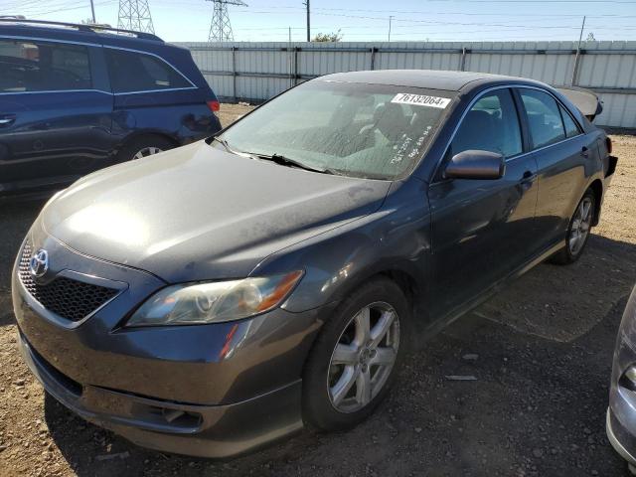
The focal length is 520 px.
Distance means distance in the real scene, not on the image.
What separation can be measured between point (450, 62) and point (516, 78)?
14.1 metres

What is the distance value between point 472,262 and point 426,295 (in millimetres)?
481

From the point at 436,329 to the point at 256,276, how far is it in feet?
4.36

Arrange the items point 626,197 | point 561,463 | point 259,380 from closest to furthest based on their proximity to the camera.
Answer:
point 259,380 → point 561,463 → point 626,197

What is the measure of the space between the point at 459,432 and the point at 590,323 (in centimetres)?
177

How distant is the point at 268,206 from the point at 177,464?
1.19 metres

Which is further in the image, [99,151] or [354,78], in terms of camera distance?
[99,151]

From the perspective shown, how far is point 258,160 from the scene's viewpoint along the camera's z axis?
3010 millimetres

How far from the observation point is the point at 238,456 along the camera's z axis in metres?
2.01

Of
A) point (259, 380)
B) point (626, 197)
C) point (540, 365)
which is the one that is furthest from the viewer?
point (626, 197)

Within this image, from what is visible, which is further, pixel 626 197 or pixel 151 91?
pixel 626 197

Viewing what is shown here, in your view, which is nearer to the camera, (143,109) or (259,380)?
(259,380)

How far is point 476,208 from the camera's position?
2.97m

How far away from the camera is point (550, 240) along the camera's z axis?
13.5 ft

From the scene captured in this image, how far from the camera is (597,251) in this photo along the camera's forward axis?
522 centimetres

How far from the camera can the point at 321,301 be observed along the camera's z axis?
2084mm

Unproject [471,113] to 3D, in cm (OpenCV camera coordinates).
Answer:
(90, -73, 307)

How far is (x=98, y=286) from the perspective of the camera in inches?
78.3

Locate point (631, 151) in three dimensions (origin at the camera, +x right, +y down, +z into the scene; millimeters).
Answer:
(6908, -1916, 11555)

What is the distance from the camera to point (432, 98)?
306 centimetres

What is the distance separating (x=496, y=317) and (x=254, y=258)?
2.36 meters

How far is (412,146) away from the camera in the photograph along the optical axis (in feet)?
9.22

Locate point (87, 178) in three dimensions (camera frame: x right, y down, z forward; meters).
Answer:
(-1.33, -0.35, 3.04)
